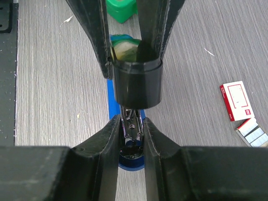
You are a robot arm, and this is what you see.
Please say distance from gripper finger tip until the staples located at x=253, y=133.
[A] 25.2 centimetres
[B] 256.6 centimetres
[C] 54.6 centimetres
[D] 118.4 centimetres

A

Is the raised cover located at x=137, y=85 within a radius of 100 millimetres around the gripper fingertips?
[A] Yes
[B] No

A

